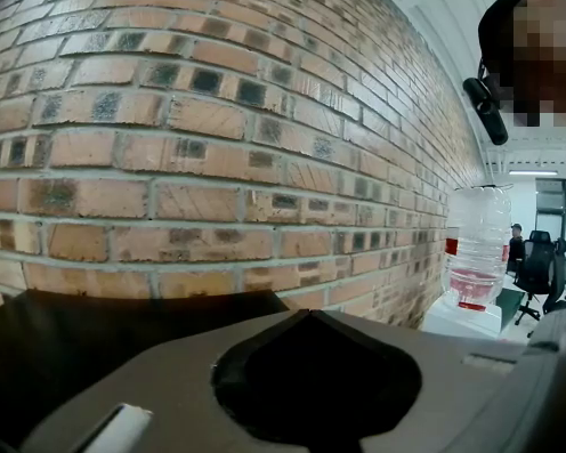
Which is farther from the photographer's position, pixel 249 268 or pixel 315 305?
pixel 315 305

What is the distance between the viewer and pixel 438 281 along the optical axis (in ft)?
2.424

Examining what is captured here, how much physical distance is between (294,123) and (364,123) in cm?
19.9

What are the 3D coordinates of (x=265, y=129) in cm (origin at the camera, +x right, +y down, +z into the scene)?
(-3.1, -15.4, 25.2)

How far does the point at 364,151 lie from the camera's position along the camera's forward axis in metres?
0.350

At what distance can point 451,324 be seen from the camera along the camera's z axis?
0.381 m

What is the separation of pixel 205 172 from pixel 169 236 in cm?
10.0

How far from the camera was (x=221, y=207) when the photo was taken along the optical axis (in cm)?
24.3

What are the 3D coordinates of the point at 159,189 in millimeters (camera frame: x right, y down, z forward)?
(-166, -47, 205)

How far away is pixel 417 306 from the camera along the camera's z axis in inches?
24.21

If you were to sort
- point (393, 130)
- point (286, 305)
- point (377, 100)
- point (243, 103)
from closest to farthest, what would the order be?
point (243, 103) < point (286, 305) < point (377, 100) < point (393, 130)

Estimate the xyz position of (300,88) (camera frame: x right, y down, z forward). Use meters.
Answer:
(0.027, -0.258, 0.265)

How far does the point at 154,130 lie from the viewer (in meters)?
0.189

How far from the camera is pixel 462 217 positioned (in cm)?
41.8

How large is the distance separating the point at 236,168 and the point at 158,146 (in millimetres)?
114

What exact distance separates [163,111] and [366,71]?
49.2 cm

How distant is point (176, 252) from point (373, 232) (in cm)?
41.2

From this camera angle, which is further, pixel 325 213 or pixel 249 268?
pixel 325 213

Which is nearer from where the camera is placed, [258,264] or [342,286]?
[258,264]

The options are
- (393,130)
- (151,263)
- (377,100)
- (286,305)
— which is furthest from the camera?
(393,130)

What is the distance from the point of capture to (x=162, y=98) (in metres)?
0.184

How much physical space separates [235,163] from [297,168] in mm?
104

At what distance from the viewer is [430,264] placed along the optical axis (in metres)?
0.625
